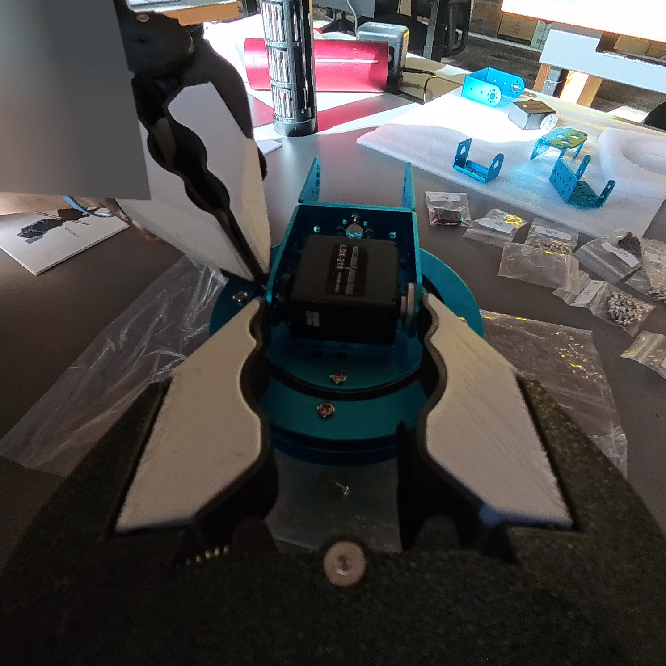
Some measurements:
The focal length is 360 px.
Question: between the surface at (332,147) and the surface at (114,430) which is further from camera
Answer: The surface at (332,147)

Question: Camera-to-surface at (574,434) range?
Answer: 2.9 in

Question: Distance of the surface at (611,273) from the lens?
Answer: 11.0 in

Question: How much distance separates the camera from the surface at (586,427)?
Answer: 7.9 in

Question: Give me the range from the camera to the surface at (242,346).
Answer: 4.1 in

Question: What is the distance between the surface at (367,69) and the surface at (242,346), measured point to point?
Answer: 21.6 in

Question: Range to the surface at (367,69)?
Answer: 19.7 in

